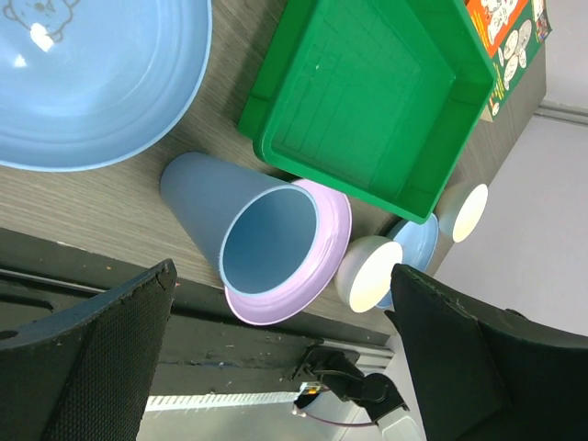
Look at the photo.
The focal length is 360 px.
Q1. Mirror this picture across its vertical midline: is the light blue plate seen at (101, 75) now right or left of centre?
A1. right

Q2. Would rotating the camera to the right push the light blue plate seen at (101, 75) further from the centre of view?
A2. yes

